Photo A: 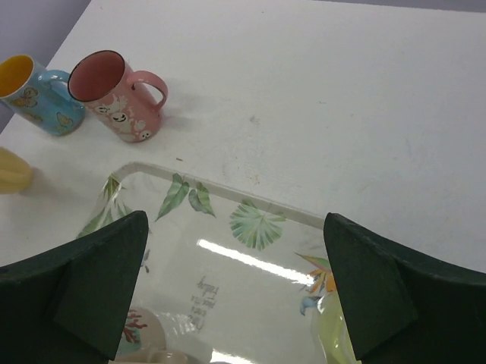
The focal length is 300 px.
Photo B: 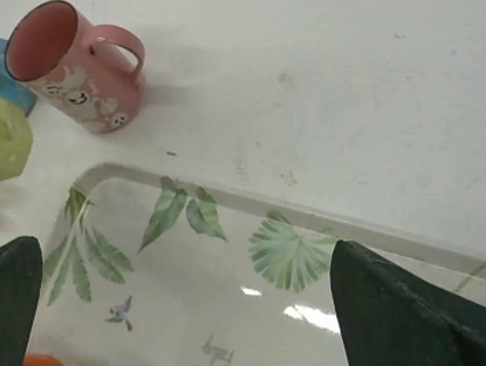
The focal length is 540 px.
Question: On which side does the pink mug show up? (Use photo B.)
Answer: left

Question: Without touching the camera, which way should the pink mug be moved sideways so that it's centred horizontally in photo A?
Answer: right

